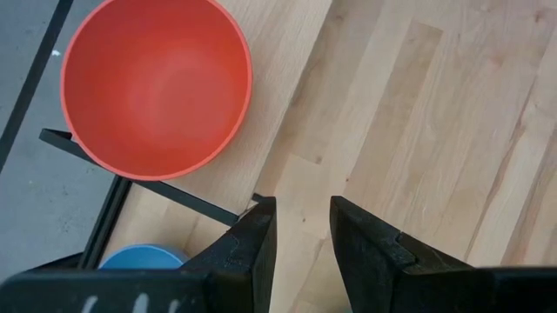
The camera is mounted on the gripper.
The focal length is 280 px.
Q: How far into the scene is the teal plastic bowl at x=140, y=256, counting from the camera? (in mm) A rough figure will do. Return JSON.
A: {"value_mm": 357}
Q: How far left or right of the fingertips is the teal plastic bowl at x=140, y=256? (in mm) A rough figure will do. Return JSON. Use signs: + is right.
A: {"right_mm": -190}
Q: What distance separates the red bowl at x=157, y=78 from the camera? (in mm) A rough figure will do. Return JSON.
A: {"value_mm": 265}
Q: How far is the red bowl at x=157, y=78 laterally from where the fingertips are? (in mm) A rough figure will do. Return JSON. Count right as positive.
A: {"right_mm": -127}
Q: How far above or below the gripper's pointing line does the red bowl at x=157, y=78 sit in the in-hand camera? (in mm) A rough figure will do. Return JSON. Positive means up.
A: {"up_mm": 37}
